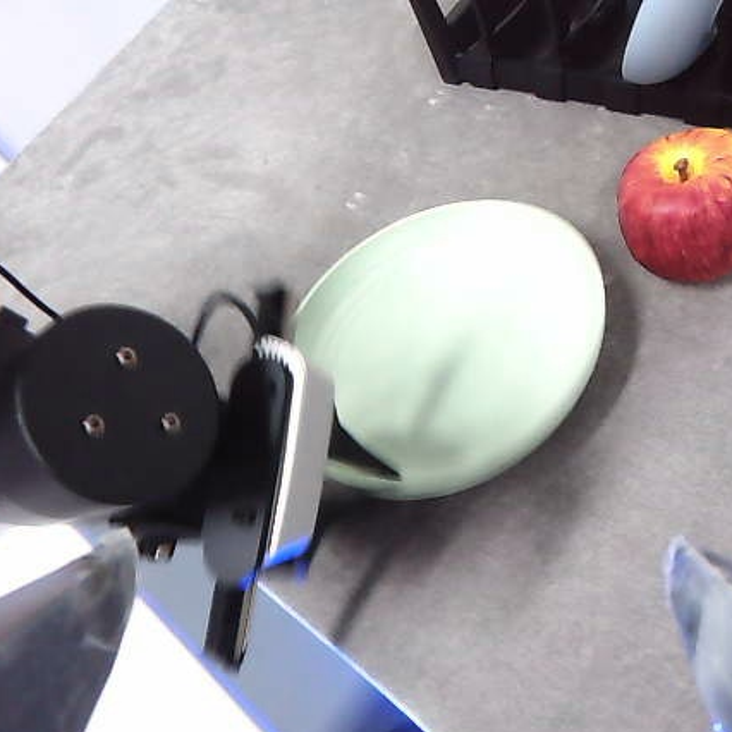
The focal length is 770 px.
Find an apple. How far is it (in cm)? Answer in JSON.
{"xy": [691, 203], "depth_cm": 37.0}
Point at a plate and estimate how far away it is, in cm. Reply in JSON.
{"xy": [463, 337], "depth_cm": 46.1}
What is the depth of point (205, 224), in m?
0.616
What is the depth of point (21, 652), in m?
0.096
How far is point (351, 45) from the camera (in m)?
0.667
